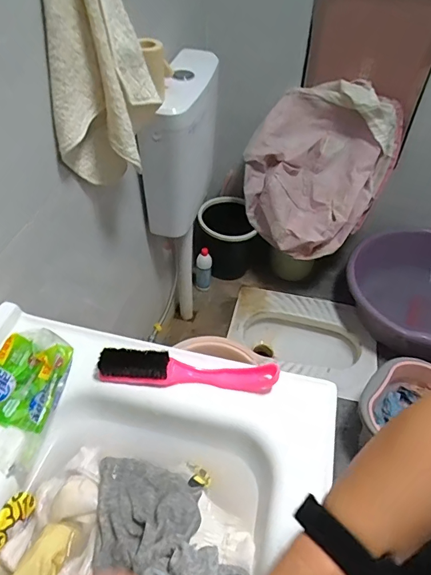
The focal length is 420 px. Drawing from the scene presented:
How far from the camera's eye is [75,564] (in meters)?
0.443

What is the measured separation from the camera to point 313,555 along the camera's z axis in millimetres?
266

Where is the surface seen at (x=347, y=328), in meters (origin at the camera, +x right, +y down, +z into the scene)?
(0.510, 0.158, 1.628)

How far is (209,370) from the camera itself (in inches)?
21.66

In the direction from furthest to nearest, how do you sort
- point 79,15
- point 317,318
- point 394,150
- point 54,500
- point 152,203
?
point 317,318 > point 394,150 > point 152,203 > point 79,15 > point 54,500

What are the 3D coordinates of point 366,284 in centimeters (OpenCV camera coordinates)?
(58.6, -1.2, 164.3)

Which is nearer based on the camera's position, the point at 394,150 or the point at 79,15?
the point at 79,15

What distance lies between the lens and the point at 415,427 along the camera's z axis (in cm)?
27.8

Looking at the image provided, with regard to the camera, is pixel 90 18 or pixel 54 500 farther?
pixel 90 18

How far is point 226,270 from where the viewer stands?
67.66 inches

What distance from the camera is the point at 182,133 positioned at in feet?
3.012

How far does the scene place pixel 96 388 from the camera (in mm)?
544

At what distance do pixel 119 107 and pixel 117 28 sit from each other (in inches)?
4.29

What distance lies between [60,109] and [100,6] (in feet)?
0.504

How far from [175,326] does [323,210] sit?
26.73 inches

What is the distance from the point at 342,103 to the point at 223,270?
2.423 feet

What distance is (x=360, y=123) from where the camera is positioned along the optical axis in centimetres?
138.0

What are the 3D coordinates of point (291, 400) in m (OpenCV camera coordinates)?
(0.094, 0.140, 0.522)

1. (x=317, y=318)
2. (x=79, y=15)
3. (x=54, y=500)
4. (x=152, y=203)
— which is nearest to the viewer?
(x=54, y=500)

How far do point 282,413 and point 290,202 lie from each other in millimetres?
1068

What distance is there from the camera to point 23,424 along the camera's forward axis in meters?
0.503

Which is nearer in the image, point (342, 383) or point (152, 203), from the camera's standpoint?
point (152, 203)

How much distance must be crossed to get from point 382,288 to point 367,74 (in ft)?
2.532
